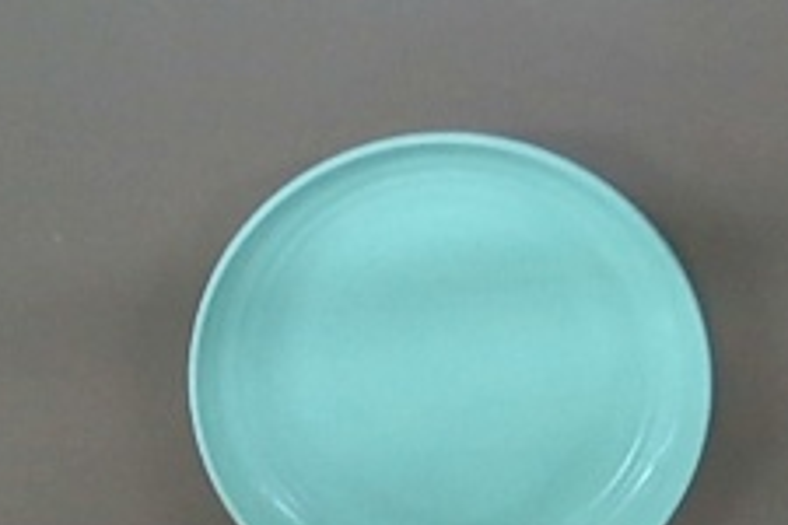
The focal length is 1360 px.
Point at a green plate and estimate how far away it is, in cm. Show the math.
Location: (453, 372)
Opposite edges: (190, 381), (709, 381)
Size in pixels = 709 - 190 = 519 px
Actual size: about 19.7 cm
Distance from the camera = focal length * actual size / size in pixels = 1360 * 19.7 / 519 = 51.6 cm
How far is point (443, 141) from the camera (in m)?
0.485
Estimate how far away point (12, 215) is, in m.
0.518
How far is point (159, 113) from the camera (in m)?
0.506
